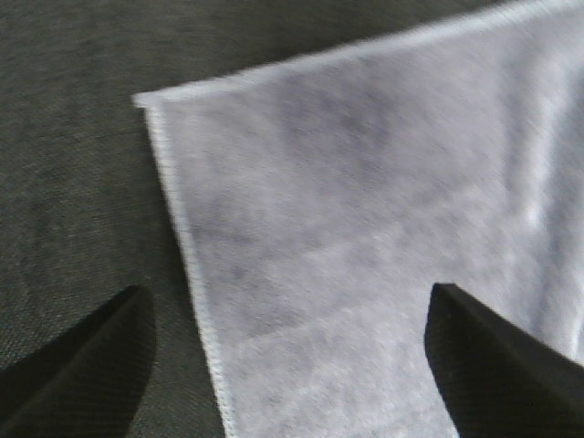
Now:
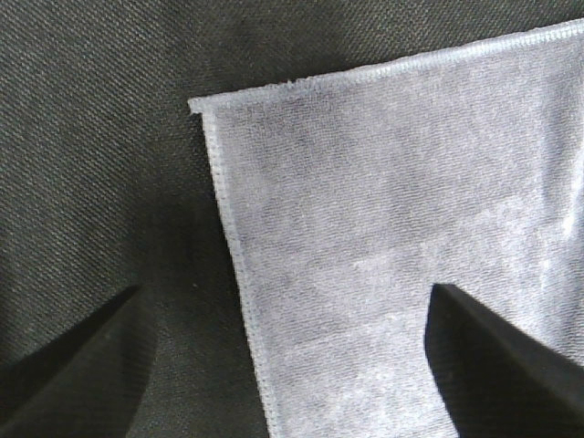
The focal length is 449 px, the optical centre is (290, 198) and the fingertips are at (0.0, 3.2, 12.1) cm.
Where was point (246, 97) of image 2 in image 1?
[192, 90]
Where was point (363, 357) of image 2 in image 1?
[319, 352]
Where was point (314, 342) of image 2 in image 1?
[268, 336]
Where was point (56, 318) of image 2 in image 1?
[13, 308]
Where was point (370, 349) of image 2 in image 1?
[327, 343]
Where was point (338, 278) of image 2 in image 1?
[291, 271]
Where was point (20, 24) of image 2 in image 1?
out of view
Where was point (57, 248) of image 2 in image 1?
[15, 239]
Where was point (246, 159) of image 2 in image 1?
[195, 152]
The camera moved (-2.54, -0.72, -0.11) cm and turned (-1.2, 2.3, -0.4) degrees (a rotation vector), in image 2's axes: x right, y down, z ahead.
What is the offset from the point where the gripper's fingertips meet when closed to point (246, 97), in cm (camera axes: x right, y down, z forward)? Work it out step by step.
Match in image 1: (192, 90)
Lens distortion: small
Without the rotation = (192, 90) rotated by (1.2, -2.3, 0.4) degrees = (173, 78)
Parallax in x = 173 − 246 = -73 px
Pixels from centre = 173 − 290 = -117 px
Depth = (focal length × move right − pixels from centre × move ahead) ÷ parallax = (449 × (-2.54) − (-117) × (-0.11)) ÷ (-73) = (-1140.46 − 12.87) ÷ (-73) = -1153.33 ÷ (-73) = 15.8 cm
Right of the camera = (x − centre x) × depth ÷ focal length = (246 − 290) × 15.8 ÷ 449 = -1.5 cm
Down from the camera = (y − centre y) × depth ÷ focal length = (97 − 198) × 15.8 ÷ 449 = -3.6 cm
Offset = (right, down, depth) − fingertips = (-1.5, -3.6, 15.8) − (0.0, 3.2, 12.1) = (-1.5, -6.8, 3.7) cm
Between the fingers? no
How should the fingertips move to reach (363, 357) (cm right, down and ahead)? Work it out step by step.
Match in image 1: (319, 352)
Lens distortion: small
Without the rotation = (319, 352) rotated by (1.2, -2.3, 0.4) degrees = (300, 341)
Parallax in x = 300 − 363 = -63 px
Pixels from centre = 300 − 290 = 10 px
Depth = (focal length × move right − pixels from centre × move ahead) ÷ parallax = (449 × (-2.54) − 10 × (-0.11)) ÷ (-63) = (-1140.46 − (-1.1)) ÷ (-63) = -1139.36 ÷ (-63) = 18.1 cm
Right of the camera = (x − centre x) × depth ÷ focal length = (363 − 290) × 18.1 ÷ 449 = 2.9 cm
Down from the camera = (y − centre y) × depth ÷ focal length = (357 − 198) × 18.1 ÷ 449 = 6.4 cm
Offset = (right, down, depth) − fingertips = (2.9, 6.4, 18.1) − (0.0, 3.2, 12.1) = (2.9, 3.2, 6.0) cm
Between the fingers? no
